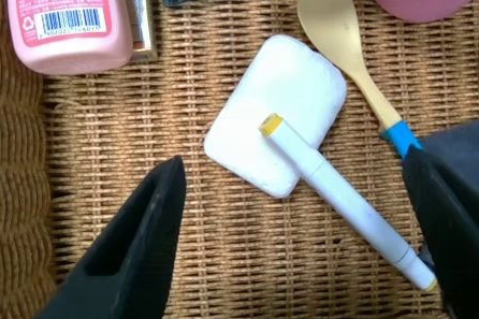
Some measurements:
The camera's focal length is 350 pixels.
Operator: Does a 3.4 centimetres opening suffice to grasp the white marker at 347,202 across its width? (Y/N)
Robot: Y
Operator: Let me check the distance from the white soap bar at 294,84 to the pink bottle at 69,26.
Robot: 11.5 centimetres
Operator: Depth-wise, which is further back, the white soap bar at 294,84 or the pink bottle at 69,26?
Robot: the white soap bar
